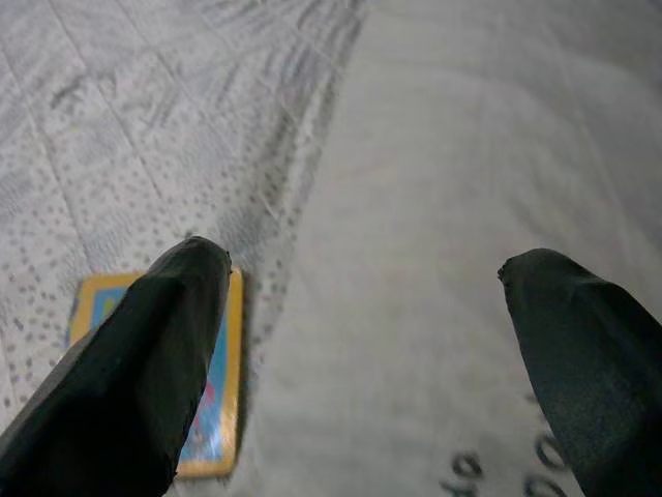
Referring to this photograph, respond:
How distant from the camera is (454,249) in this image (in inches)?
10.19

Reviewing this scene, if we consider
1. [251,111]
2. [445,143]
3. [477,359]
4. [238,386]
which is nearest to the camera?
[477,359]

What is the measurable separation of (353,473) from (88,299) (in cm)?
32.2

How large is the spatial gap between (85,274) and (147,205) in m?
0.101

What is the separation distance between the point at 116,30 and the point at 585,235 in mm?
749

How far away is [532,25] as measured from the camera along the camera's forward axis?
339 mm

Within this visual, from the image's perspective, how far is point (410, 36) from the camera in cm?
38.1

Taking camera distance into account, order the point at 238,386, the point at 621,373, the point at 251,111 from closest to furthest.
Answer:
1. the point at 621,373
2. the point at 238,386
3. the point at 251,111

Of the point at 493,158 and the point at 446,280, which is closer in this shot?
the point at 446,280

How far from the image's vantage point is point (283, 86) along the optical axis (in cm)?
58.5

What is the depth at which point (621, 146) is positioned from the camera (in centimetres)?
26.9

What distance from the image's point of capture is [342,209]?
0.317 meters

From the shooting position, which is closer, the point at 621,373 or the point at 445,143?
the point at 621,373

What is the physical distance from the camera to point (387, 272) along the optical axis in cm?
27.1

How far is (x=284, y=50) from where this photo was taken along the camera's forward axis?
2.052ft

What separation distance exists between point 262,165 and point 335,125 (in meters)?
0.149

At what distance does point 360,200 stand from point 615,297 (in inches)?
9.59

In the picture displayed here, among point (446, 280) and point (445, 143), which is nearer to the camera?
point (446, 280)

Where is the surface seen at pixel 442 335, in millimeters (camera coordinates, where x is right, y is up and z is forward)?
(64, -51, 243)

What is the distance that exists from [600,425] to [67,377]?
81 mm

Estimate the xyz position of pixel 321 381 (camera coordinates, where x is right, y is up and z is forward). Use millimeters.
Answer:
(-6, -86, 271)

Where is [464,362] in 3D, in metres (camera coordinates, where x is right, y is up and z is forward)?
(0.074, -0.064, 0.234)

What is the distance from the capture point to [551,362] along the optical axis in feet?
0.270
